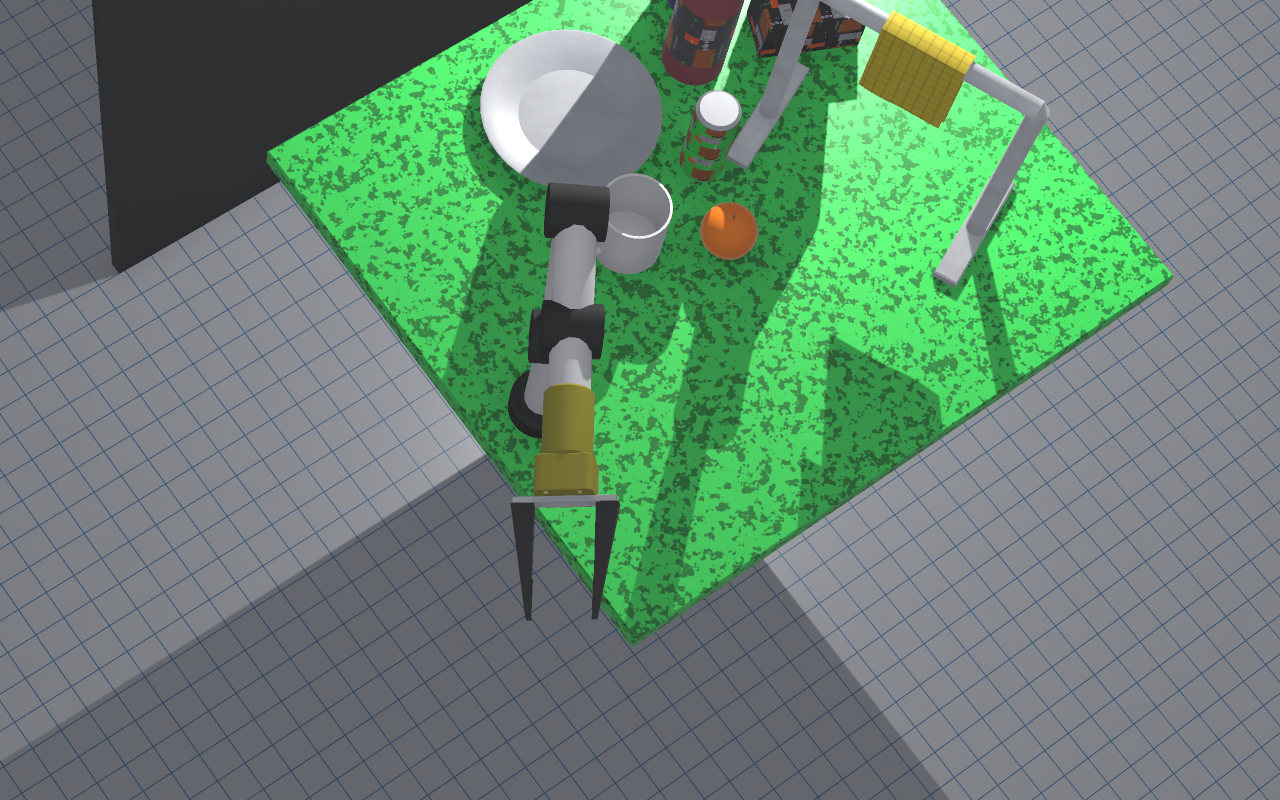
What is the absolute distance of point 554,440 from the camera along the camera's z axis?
110.77 inches

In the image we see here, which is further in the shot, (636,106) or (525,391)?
(636,106)

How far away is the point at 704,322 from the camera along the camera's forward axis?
324.7 centimetres

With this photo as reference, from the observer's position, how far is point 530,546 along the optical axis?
279.2 cm

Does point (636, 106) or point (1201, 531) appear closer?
point (636, 106)

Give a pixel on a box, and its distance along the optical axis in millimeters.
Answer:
[821,34], 3376 millimeters

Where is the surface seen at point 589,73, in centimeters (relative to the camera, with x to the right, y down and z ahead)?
(-6.0, -38.9, 335.2)

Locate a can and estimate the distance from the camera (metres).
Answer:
(710, 135), 3.212 metres

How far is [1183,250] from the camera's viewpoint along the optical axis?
4.444 m

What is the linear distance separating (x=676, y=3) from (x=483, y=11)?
3.324 feet

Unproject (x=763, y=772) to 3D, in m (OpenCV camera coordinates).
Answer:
(0.176, 0.530, 4.010)

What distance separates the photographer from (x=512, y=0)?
4271 mm

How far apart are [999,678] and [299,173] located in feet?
4.684

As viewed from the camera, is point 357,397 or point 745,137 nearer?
point 745,137

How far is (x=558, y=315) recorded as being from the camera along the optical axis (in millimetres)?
2861

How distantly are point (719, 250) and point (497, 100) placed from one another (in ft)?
1.056

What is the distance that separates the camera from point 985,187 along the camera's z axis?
335.7 cm

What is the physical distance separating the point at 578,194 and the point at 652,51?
0.545 m

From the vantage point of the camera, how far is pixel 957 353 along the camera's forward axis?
3.277 metres
